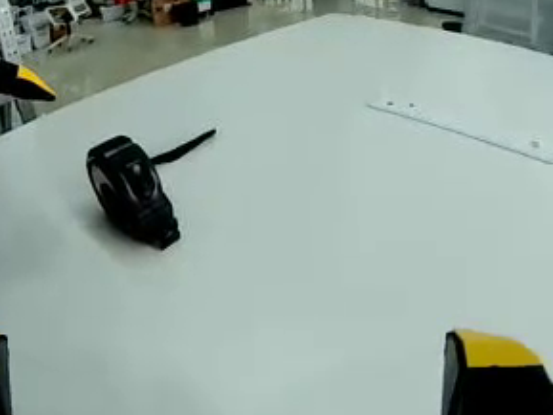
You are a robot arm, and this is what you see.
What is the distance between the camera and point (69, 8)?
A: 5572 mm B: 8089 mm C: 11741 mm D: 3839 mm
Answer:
D: 3839 mm
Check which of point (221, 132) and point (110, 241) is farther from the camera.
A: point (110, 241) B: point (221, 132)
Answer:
B: point (221, 132)
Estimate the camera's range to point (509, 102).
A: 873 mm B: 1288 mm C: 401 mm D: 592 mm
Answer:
D: 592 mm
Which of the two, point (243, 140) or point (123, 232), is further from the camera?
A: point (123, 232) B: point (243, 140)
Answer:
B: point (243, 140)
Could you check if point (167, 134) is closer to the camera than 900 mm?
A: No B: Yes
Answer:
B: Yes
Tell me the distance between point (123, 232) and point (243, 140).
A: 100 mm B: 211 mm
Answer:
B: 211 mm
